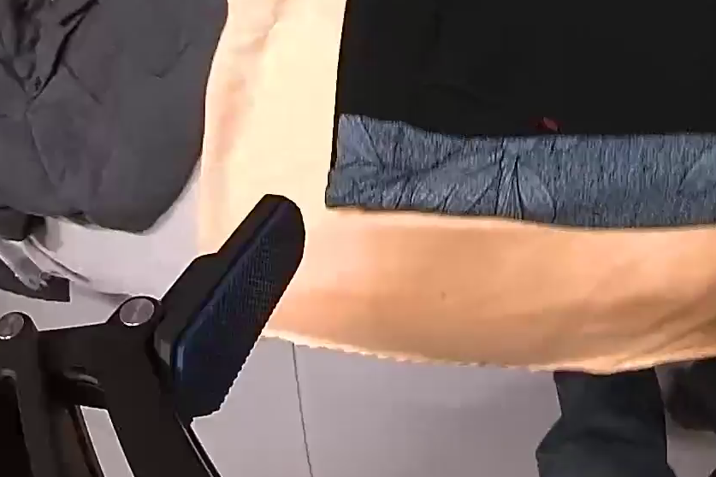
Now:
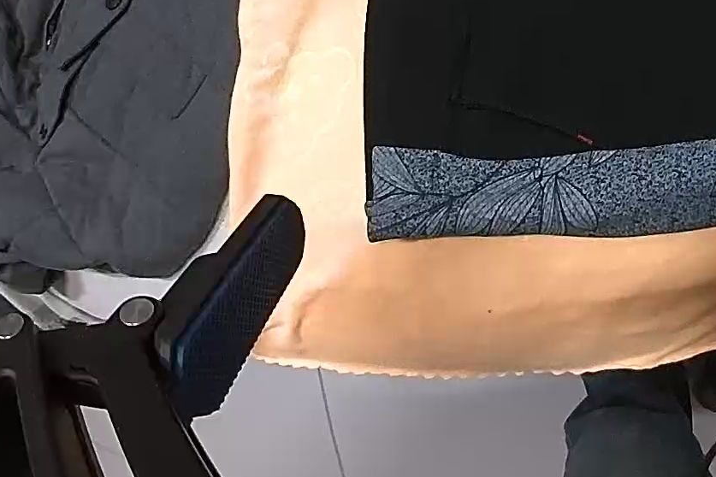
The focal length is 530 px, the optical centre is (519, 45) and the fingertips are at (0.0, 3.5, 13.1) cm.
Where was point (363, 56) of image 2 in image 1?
[342, 28]
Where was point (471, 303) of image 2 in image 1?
[425, 282]
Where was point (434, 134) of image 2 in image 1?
[400, 107]
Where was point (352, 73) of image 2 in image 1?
[329, 44]
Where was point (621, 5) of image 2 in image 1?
out of view
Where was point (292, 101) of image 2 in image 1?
[269, 67]
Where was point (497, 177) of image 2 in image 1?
[459, 155]
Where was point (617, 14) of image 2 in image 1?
[594, 1]
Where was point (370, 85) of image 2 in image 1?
[345, 56]
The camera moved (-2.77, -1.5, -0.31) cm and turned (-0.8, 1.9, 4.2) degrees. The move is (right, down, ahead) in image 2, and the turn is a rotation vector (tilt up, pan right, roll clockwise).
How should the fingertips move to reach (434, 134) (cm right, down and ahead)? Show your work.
Match in image 1: (400, 107)
Lens distortion: small
With the camera's turn undone = (400, 107) rotated by (0.8, -1.9, -4.2) degrees = (386, 109)
Shift in x = 386 - 434 = -48 px
Pixels from centre = 386 - 519 = -133 px
Depth = (focal length · move right - pixels from centre · move ahead) / shift = (530 · (-2.77) - (-133) · (-0.31)) / (-48) = (-1468.1 - 41.23) / (-48) = -1509.33 / (-48) = 31.4 cm
Right of the camera = (x - centre x) · depth / focal length = (434 - 519) · 31.4 / 530 = -5.0 cm
Down from the camera = (y - centre y) · depth / focal length = (134 - 45) · 31.4 / 530 = 5.3 cm
Offset = (right, down, depth) - fingertips = (-5.0, 5.3, 31.4) - (0.0, 3.5, 13.1) = (-5.0, 1.8, 18.3) cm
Is that point where the fingertips would close? no
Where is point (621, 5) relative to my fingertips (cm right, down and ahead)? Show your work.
Match in image 1: out of view, so can't triangulate
Depth ≈ 33.5 cm
Right of the camera = (x - centre x) · depth / focal length = (621 - 519) · 33.5 / 530 = 6.4 cm
Down from the camera = (y - centre y) · depth / focal length = (5 - 45) · 33.5 / 530 = -2.5 cm
Offset = (right, down, depth) - fingertips = (6.4, -2.5, 33.5) - (0.0, 3.5, 13.1) = (6.4, -6.0, 20.4) cm
Is that point where the fingertips would close? no
